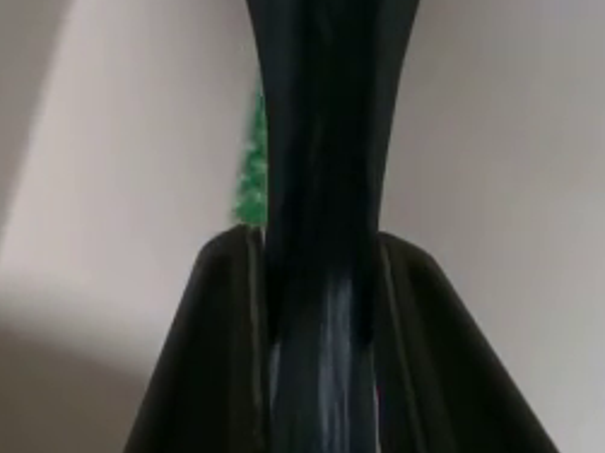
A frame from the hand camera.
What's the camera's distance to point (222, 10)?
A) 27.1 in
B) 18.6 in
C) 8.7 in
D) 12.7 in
D
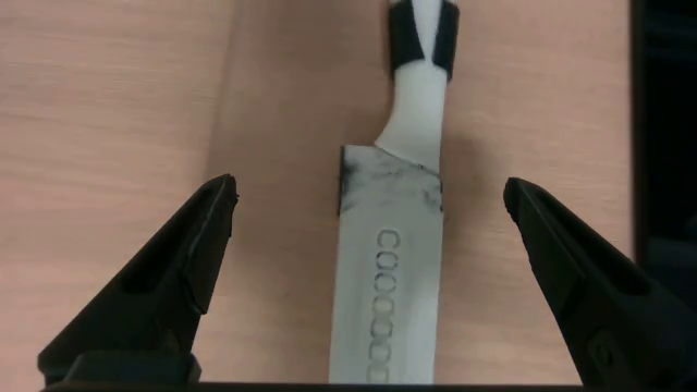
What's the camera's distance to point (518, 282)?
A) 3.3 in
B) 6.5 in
B
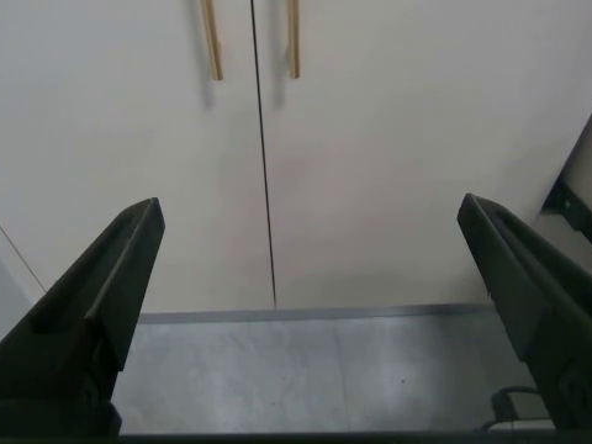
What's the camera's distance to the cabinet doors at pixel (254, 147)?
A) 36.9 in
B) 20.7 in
B
